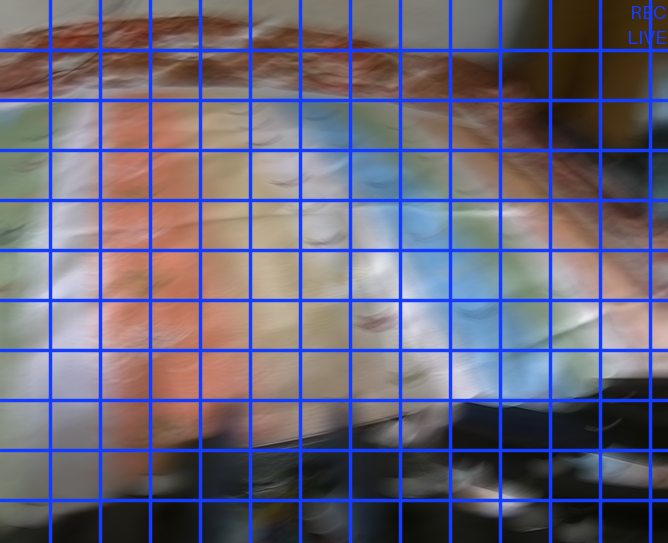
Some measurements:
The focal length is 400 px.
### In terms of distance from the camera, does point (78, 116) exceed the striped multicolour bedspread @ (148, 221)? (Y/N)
Y

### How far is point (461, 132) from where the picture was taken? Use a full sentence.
The scene depth at point (461, 132) is 890 millimeters.

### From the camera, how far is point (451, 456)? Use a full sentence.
The distance between the camera and point (451, 456) comes out to 132 millimeters.

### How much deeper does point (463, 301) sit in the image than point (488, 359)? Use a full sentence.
Depth-wise, point (463, 301) exceeds point (488, 359) by 57 millimeters.

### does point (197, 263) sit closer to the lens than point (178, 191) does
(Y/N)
Y

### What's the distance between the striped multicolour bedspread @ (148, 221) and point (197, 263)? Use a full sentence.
The direct distance between the striped multicolour bedspread @ (148, 221) and point (197, 263) works out to 83 millimeters.

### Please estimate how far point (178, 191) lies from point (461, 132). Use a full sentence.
In the real scene, point (178, 191) and point (461, 132) are separated by 710 millimeters, point to point.

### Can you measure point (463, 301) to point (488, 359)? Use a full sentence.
The Euclidean distance from point (463, 301) to point (488, 359) measures 77 millimeters.

